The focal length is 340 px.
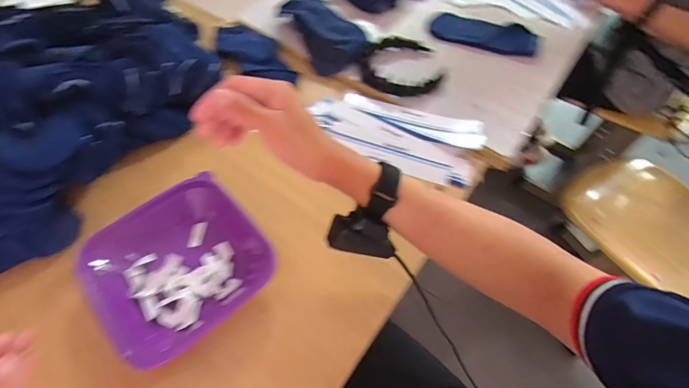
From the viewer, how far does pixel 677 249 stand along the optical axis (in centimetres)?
77.9

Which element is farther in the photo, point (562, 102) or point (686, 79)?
point (562, 102)

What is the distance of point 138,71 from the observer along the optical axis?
47.3 cm

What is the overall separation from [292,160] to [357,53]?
1.213 ft

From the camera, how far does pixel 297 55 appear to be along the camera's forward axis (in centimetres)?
62.8

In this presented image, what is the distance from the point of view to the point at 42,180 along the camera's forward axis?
390 mm

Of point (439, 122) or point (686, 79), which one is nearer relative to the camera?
point (439, 122)

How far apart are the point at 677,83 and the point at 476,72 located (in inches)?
22.72

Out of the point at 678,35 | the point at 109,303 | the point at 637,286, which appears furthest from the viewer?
the point at 678,35

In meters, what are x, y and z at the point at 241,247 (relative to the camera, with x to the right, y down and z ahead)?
(-0.131, 0.068, 0.433)

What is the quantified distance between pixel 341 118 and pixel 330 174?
0.26 metres

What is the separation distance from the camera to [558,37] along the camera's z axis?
64.5 centimetres

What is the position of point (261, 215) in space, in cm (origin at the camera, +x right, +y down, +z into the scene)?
(-11.6, 3.0, 47.4)

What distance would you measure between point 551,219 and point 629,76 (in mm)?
533

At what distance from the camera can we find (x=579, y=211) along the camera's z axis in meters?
0.82

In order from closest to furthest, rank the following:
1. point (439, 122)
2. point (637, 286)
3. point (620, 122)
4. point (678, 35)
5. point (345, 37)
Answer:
1. point (637, 286)
2. point (439, 122)
3. point (345, 37)
4. point (678, 35)
5. point (620, 122)

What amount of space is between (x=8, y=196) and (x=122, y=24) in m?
0.30

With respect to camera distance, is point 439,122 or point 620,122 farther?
point 620,122

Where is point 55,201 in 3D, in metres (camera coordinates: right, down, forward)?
(-0.345, 0.008, 0.405)

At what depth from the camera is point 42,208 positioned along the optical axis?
39.4 centimetres

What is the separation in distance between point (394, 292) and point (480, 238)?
13.6 centimetres

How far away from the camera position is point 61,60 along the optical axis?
444 mm

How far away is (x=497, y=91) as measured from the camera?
602 millimetres
